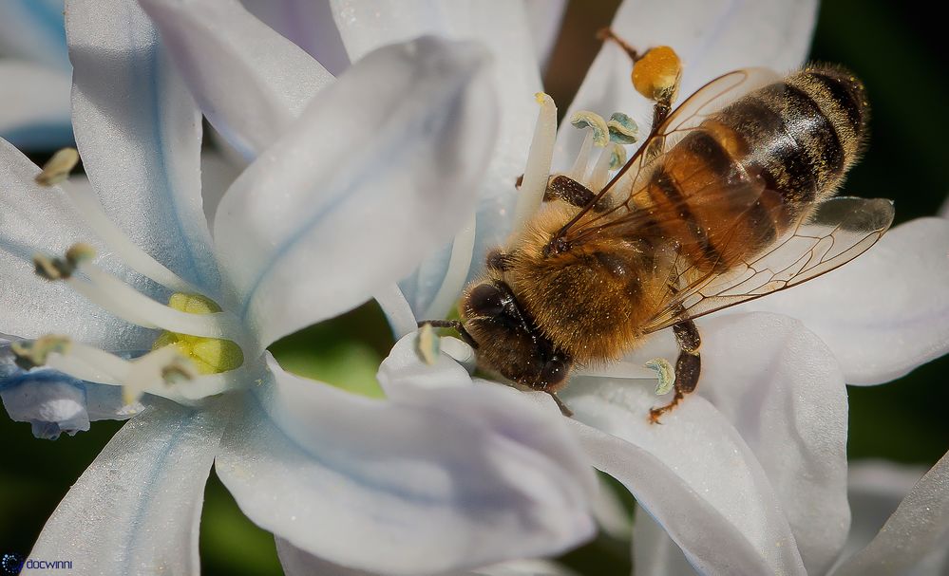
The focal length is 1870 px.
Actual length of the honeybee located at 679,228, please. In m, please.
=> 0.013 m
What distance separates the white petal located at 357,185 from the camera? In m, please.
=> 0.048 m
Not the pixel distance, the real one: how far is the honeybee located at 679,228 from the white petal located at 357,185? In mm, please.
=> 11 mm
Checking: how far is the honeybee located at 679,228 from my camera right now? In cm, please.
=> 5.4 cm
